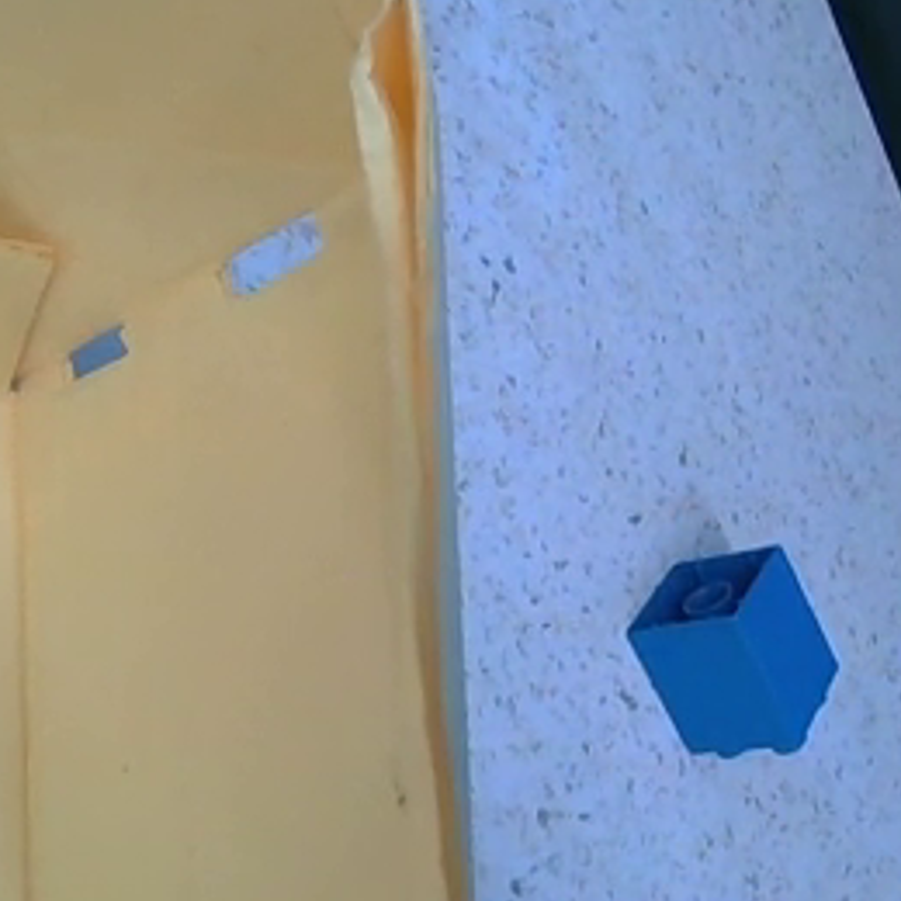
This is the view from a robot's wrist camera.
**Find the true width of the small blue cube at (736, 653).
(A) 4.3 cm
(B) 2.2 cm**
(A) 4.3 cm

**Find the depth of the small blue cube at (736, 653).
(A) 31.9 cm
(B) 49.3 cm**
(A) 31.9 cm

